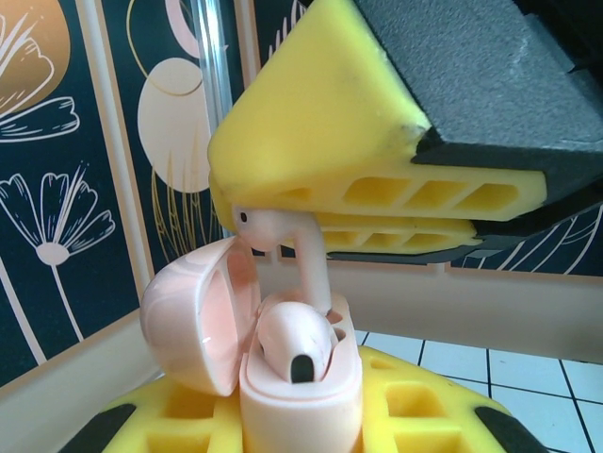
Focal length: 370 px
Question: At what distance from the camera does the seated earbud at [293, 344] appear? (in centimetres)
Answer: 6.0 cm.

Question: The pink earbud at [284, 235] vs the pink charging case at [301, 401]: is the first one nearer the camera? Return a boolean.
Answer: False

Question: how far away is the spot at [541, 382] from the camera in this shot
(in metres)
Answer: 0.524 m.

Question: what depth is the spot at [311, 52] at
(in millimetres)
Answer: 62 mm.

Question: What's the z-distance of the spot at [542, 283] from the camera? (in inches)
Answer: 24.6 in.

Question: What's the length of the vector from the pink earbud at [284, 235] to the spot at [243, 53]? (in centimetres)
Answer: 75.6 cm.

